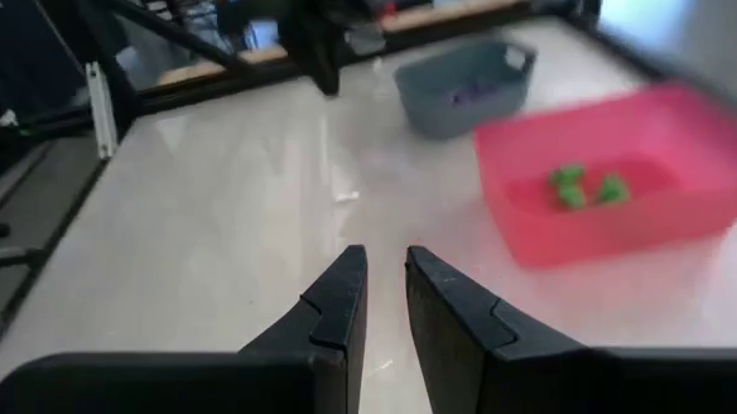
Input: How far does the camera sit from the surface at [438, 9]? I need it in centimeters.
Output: Roughly 77.4 cm
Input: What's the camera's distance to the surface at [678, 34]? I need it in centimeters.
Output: Roughly 233.9 cm
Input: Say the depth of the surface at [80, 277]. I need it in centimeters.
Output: Roughly 42.2 cm
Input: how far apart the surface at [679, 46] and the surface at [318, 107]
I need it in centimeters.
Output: Roughly 253.2 cm
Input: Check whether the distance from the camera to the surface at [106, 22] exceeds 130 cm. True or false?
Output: False
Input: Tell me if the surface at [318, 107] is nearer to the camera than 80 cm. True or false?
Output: True
